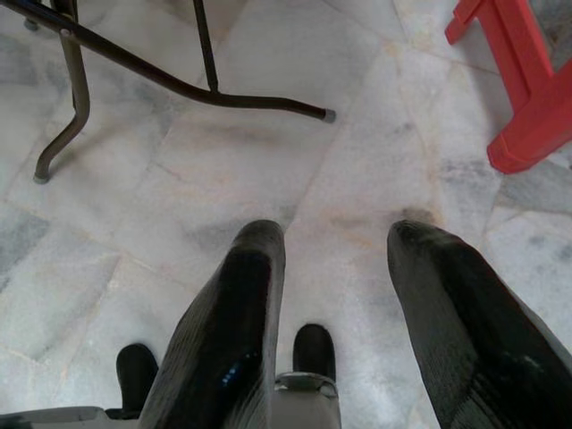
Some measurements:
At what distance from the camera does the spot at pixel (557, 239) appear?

It's roughly 65.1 centimeters from the lens.

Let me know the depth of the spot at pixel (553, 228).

Estimated at 65.6 centimeters.

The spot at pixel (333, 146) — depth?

That's 73.4 centimeters.

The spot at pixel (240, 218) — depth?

That's 71.5 centimeters.

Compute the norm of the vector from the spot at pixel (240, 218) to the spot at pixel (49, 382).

It comes to 46.7 centimeters.

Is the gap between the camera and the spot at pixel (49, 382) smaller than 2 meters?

yep

